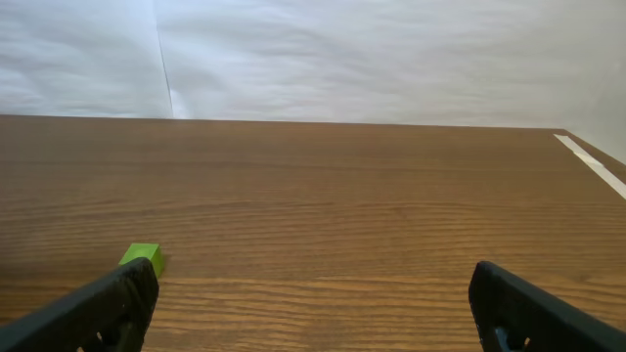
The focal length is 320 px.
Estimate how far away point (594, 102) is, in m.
0.65
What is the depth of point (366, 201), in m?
0.43
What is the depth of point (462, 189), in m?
0.46
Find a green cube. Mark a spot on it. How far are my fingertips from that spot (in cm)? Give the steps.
Where the fingertips would meet: at (312, 277), depth ≈ 9.9 cm
Green cube: at (140, 249), depth ≈ 30.4 cm
Forward = object depth − fingertip depth = 30.4 − 9.9 = 20.5 cm
Right of the fingertips ≈ -16.3 cm
Down from the fingertips ≈ 3.7 cm
Straight-line distance = √(forward² + right² + down²) = √(20.5² + (-16.3)² + 3.7²) = 26.5 cm
